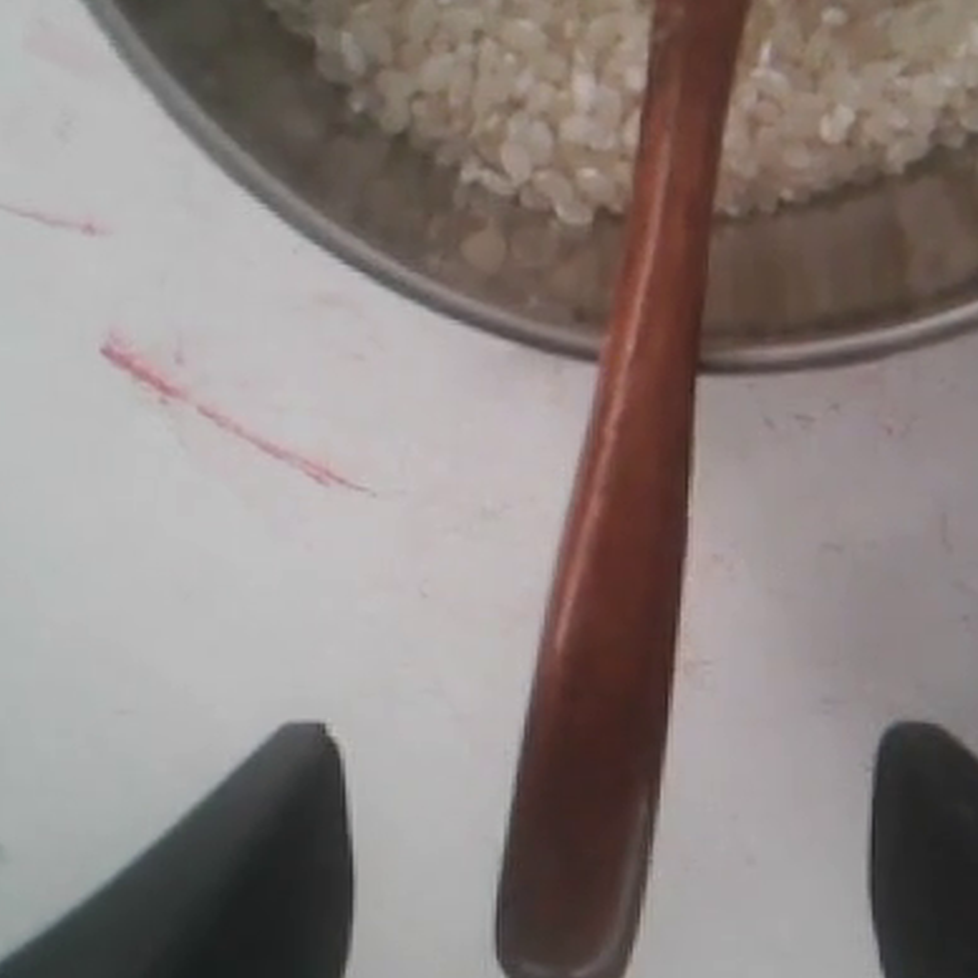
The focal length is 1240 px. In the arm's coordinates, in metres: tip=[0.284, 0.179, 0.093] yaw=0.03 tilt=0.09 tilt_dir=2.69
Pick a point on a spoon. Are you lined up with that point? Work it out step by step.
Spoon: at (606, 623)
Where the gripper would land: (617, 840)
Error right in the picture: about -0.001 m
Error up in the picture: about 0.023 m
Picture right, in the arm's axes = (cos(yaw), sin(yaw)) = (cos(0.03), sin(0.03)) = (1.000, 0.030)
Picture up, in the arm's axes = (-sin(yaw), cos(yaw)) = (-0.030, 1.000)
Move = error right * picture right + error up * picture up = -0.001 * (1.000, 0.030) + 0.023 * (-0.030, 1.000) = (-0.002, 0.023) m
Goal = tip + move = (0.284, 0.179) + (-0.002, 0.023) = (0.282, 0.202) m
Distance to move = sqrt((-0.002)^2 + 0.023^2) = 0.023 m
Lined up (within 0.02 m)? 0.023 >= 0.02, so no
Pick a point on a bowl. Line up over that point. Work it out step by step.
Bowl: at (802, 321)
Where the gripper would land: (617, 840)
Error right in the picture: about 0.018 m
Error up in the picture: about 0.050 m
Picture right, in the arm's axes = (cos(yaw), sin(yaw)) = (cos(0.03), sin(0.03)) = (1.000, 0.030)
Picture up, in the arm's axes = (-sin(yaw), cos(yaw)) = (-0.030, 1.000)
Move = error right * picture right + error up * picture up = 0.018 * (1.000, 0.030) + 0.050 * (-0.030, 1.000) = (0.016, 0.051) m
Goal = tip + move = (0.284, 0.179) + (0.016, 0.051) = (0.300, 0.230) m
Distance to move = sqrt(0.016^2 + 0.051^2) = 0.053 m
Lined up before moving (within 0.02 m)? 0.053 >= 0.02, so no
